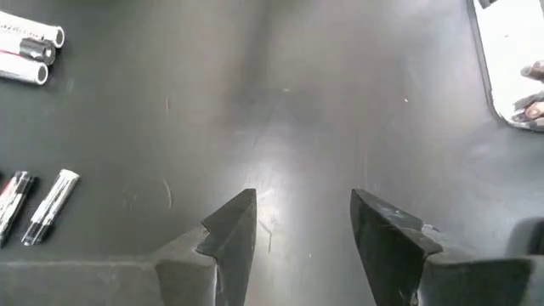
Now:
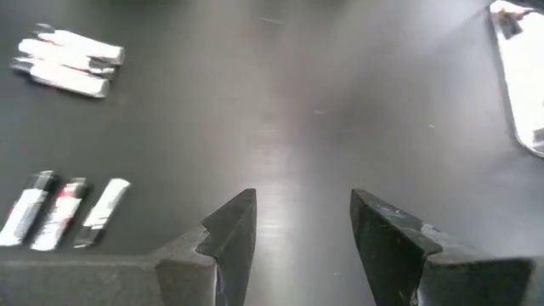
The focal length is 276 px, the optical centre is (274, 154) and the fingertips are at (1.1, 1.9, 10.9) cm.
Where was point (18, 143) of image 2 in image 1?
out of view
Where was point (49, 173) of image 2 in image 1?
out of view
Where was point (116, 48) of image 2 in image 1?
[53, 28]
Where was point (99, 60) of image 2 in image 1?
[36, 43]
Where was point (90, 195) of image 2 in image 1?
[36, 188]
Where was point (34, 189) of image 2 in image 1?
out of view
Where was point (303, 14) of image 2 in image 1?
out of view
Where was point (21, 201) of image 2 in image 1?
out of view
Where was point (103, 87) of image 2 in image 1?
[40, 72]
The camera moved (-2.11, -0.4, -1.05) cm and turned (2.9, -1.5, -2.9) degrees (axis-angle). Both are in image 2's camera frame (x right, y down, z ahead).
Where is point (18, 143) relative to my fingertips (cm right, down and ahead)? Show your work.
In image 1: out of view, so can't triangulate
Depth by eye: about 17.6 cm
Right of the camera: about -16.5 cm
Down from the camera: about -0.8 cm
Offset = (right, down, depth) - fingertips = (-16.5, -0.8, 17.6) - (1.1, 1.9, 10.9) = (-17.6, -2.7, 6.7) cm
If I closed now, would that point be between the fingertips? no
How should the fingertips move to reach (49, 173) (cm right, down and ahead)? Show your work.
In image 1: out of view, so can't triangulate
Depth by eye: about 17.1 cm
Right of the camera: about -14.1 cm
Down from the camera: about 1.2 cm
Offset = (right, down, depth) - fingertips = (-14.1, 1.2, 17.1) - (1.1, 1.9, 10.9) = (-15.2, -0.7, 6.2) cm
If I closed now, would that point be between the fingertips? no
